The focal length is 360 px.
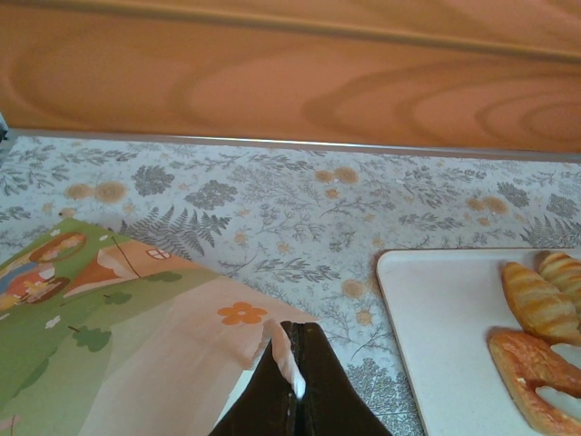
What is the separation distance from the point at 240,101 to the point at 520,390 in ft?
1.772

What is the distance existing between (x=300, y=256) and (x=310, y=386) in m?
0.404

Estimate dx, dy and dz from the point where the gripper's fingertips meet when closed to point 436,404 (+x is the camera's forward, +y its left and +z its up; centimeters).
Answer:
(27.2, -15.1, -16.4)

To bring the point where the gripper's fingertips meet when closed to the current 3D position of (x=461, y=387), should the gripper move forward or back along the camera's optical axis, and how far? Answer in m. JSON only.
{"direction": "forward", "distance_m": 0.289}

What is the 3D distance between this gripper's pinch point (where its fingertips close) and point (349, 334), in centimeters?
33.2

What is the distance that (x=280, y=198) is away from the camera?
0.527 m

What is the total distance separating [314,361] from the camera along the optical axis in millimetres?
69

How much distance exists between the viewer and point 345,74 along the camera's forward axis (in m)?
0.569

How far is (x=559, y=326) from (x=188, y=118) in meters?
0.594

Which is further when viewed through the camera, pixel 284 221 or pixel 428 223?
pixel 428 223

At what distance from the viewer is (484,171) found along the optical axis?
2.142 feet

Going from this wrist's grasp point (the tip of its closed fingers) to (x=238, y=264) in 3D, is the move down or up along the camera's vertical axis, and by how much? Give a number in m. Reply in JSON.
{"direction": "down", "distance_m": 0.026}

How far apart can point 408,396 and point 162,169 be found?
43.7 cm

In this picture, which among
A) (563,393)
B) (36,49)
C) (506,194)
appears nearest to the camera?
(563,393)

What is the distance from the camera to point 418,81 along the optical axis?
1.954ft

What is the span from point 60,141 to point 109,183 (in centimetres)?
12.0

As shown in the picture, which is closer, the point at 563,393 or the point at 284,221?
the point at 563,393

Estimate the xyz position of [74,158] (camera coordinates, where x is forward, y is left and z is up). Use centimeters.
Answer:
(51.3, 31.6, 8.6)

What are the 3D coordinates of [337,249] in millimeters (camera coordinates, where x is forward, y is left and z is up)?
(483, -63, -44)

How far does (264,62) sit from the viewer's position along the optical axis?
53.7 cm

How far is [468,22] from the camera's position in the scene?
531mm

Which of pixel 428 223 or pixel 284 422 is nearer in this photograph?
pixel 284 422

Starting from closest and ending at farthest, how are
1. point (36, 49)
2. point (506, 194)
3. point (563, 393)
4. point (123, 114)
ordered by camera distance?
point (563, 393), point (36, 49), point (123, 114), point (506, 194)

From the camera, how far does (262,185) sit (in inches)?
21.19

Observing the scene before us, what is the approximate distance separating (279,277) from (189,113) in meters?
0.321

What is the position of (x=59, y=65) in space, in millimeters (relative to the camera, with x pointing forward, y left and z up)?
(496, 328, 214)

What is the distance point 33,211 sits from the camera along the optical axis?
44.4 cm
